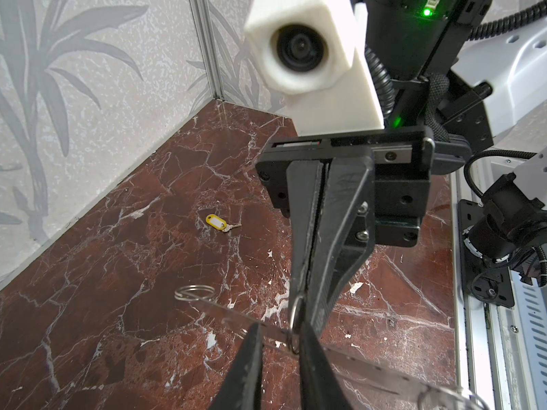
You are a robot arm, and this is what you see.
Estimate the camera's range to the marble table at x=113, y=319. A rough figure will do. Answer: 37 centimetres
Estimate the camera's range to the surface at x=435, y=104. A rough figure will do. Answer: 17 centimetres
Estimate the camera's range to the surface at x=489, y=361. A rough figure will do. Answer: 32 centimetres
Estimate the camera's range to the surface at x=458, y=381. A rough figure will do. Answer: 31 centimetres
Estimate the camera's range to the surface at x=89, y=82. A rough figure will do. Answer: 48 centimetres
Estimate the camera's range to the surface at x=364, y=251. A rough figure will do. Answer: 14 centimetres
